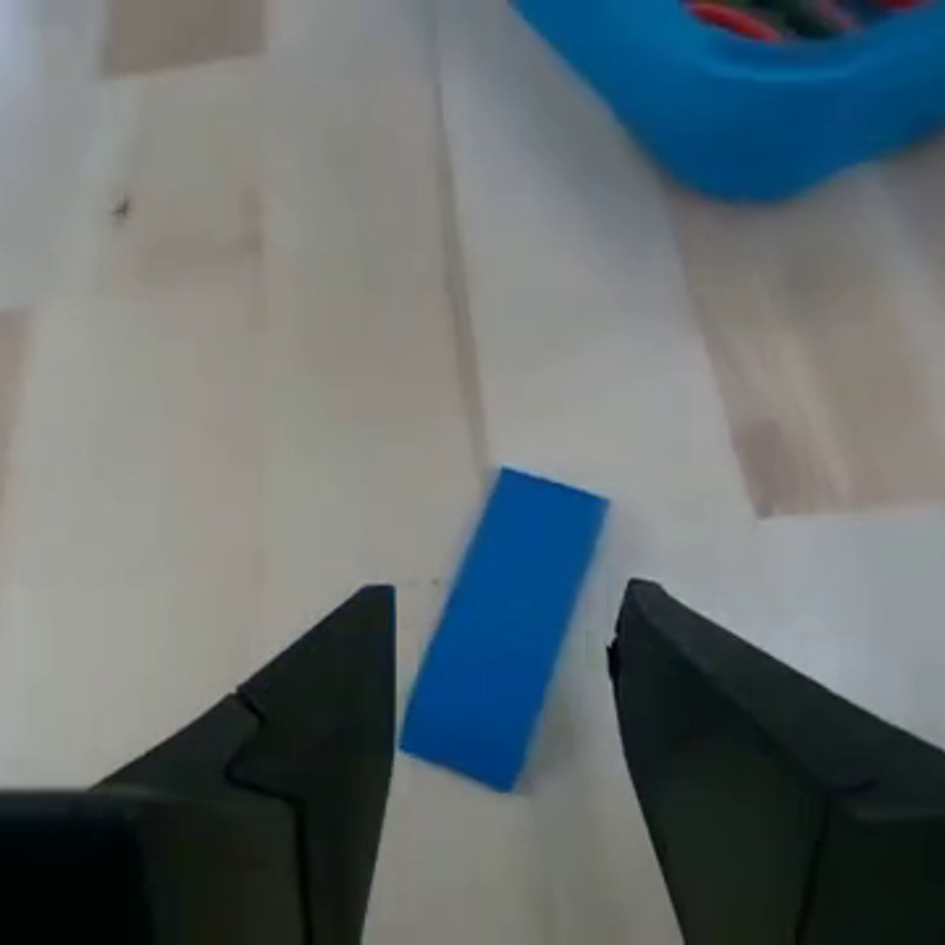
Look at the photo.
Is the eraser higher or lower than the gripper's aim point in the wrist camera, and by what distance? A rough figure will do. Down by 15 mm
